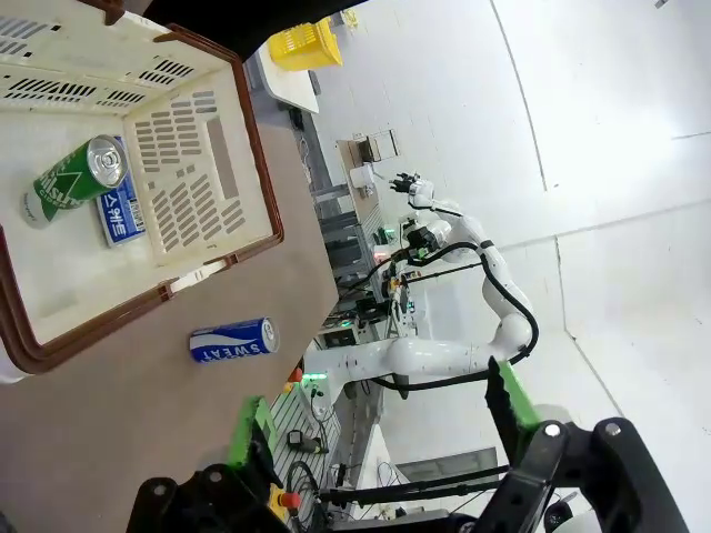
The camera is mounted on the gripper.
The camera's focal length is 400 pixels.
[request] Between the green can at <77, 178> and the spot at pixel <242, 187>, what's closest to the camera?
[reply] The green can at <77, 178>.
[request] Which one is closer up, the basket at <189, 167> or the spot at pixel <642, 68>?
[reply] The basket at <189, 167>.
[request] How far apart, point to point, are the green can at <77, 178> and the basket at <189, 167>? Roughly is fine.
[reply] 0.2 metres.
[request] The spot at pixel <483, 62> further away than the standing blue can at <233, 341>?
[reply] Yes.
[request] Find out if the spot at pixel <504, 42> is farther than 2.2 metres from the camera
[reply] Yes.
